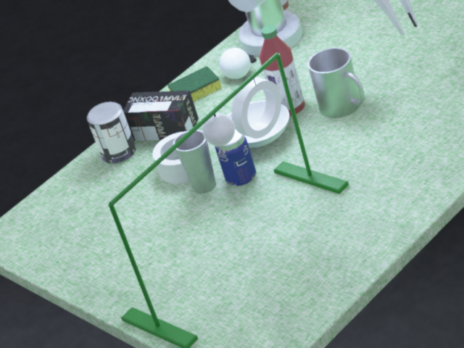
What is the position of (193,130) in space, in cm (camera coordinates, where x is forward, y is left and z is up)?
(229.8, 6.4, 7.4)

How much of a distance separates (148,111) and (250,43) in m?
0.323

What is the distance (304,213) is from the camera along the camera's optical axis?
2.520 metres

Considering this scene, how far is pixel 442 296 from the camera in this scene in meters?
3.425

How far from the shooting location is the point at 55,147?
14.391ft

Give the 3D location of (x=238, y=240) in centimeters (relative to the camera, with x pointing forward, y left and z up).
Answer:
(250.6, -1.1, -12.2)

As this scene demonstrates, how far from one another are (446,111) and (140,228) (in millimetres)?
641

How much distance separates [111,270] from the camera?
2528 mm

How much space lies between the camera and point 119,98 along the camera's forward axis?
4.523 meters

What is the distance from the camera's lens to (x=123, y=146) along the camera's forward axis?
277.0cm

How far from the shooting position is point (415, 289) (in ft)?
11.378

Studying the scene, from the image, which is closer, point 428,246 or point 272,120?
point 272,120

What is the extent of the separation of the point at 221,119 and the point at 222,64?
1.926 ft

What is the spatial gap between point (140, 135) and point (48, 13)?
2.395 meters

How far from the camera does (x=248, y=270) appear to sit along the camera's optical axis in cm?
243.4

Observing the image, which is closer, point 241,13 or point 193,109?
point 193,109

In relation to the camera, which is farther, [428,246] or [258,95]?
[428,246]
